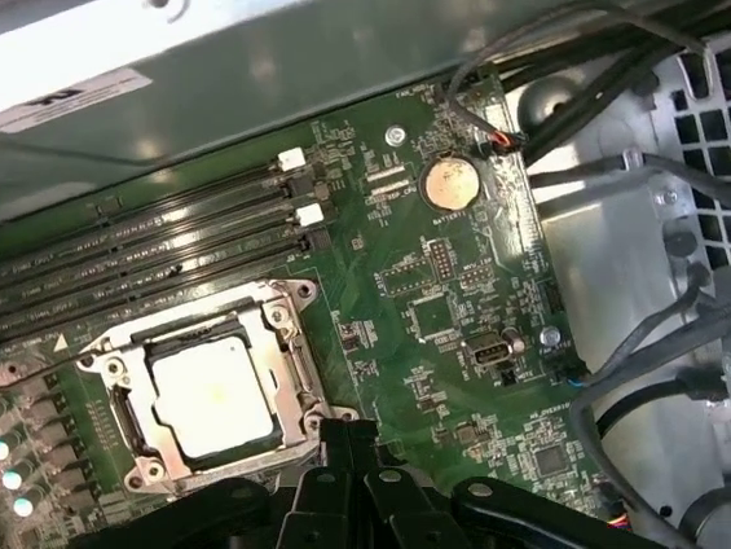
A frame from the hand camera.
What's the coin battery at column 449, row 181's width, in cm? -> 2.1 cm.
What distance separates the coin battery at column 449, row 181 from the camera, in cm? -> 19.2 cm.
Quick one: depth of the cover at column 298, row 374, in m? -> 0.202 m.
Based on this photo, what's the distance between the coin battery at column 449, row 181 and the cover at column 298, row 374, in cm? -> 9.4 cm.
